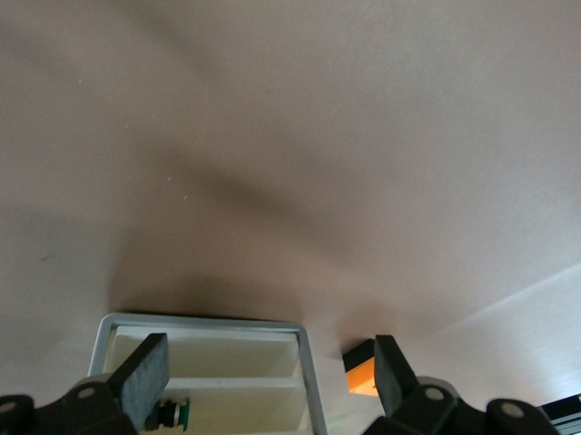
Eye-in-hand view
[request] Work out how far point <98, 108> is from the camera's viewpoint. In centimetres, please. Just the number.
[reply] 26.8
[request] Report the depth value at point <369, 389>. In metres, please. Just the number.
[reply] 0.603
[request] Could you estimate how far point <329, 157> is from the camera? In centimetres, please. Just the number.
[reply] 32.7
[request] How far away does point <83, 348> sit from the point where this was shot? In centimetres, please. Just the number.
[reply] 51.5
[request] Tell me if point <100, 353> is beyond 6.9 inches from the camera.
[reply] yes
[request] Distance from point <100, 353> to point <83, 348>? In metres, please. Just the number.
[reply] 0.138
